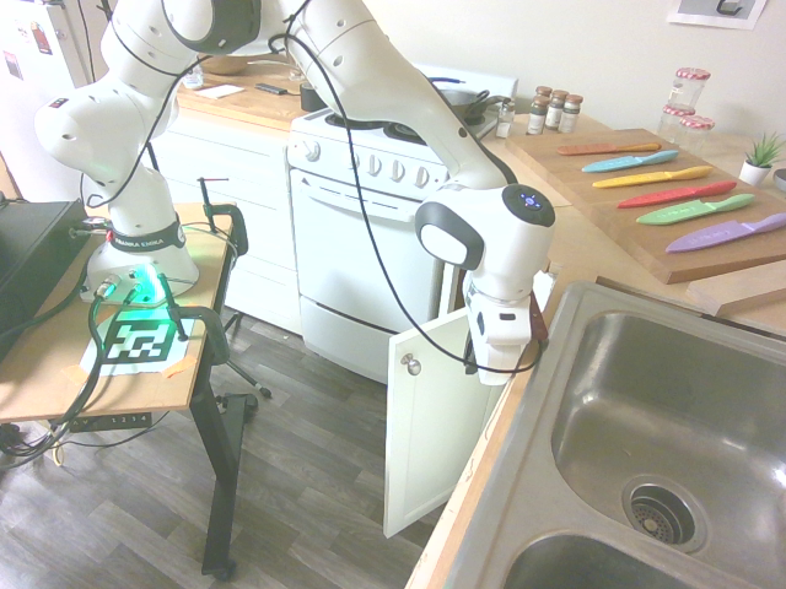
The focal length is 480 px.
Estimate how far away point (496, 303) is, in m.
0.641
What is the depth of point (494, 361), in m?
0.645
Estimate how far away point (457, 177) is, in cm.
65.8
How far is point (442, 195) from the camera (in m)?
0.616
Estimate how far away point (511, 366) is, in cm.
65.1
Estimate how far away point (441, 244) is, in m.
0.619
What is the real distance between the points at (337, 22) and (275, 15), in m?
0.077
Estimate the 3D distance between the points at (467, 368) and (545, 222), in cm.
31.7
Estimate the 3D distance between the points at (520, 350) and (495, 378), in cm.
5.5
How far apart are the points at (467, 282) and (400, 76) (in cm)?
33.9
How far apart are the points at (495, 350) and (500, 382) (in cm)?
5.9
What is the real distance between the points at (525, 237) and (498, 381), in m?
0.215
